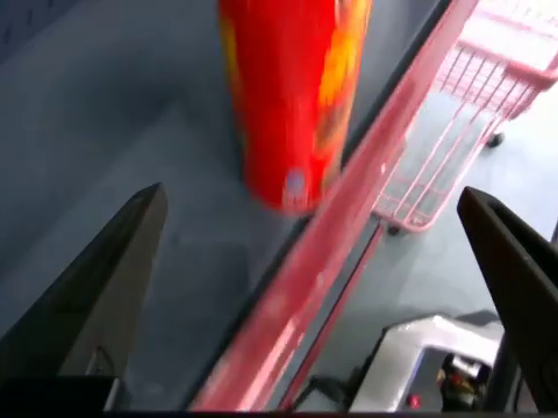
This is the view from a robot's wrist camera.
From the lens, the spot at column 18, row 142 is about 0.284 m away.
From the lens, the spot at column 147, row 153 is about 0.274 m away.
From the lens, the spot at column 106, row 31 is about 0.335 m away.
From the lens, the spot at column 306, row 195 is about 0.241 m away.
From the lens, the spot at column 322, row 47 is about 0.154 m away.
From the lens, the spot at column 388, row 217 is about 1.130 m away.
